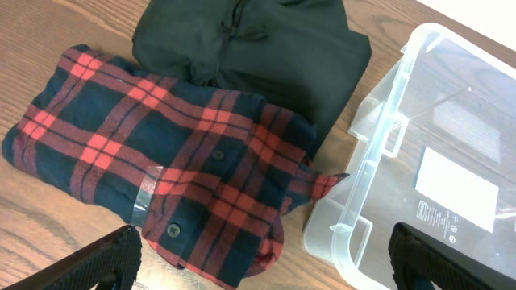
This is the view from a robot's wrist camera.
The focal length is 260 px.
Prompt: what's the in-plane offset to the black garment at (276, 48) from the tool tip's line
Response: 2 cm to the right; 4 cm up

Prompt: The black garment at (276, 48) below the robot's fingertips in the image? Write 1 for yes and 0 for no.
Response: 0

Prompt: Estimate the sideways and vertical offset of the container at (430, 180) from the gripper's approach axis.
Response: 24 cm to the right; 13 cm down

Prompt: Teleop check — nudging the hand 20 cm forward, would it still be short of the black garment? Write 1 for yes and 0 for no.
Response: 1

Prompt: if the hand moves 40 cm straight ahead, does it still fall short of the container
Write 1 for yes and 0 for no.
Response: 0

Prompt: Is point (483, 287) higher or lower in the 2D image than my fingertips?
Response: lower

